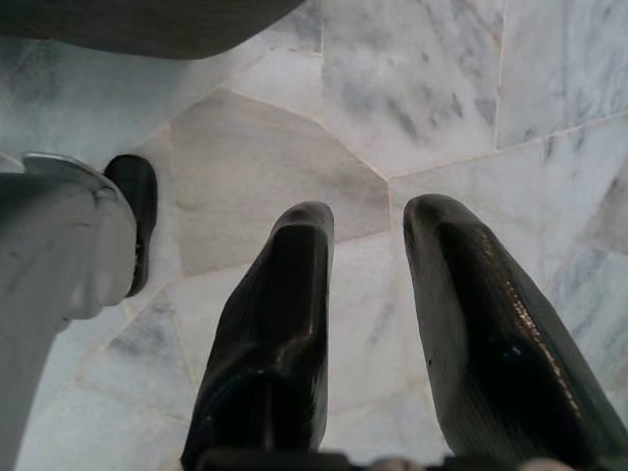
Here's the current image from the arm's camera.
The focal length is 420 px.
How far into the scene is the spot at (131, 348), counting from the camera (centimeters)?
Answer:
The spot at (131, 348) sits about 61.3 centimeters away.
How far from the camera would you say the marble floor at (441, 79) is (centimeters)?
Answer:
I'd say 68.4 centimeters.
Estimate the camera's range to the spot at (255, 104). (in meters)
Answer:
0.601 meters or so.
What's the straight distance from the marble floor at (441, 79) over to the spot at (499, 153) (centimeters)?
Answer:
They're about 18.4 centimeters apart.
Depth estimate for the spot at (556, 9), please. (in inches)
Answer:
Somewhere near 29.1 inches.
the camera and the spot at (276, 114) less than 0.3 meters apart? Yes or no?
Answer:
No
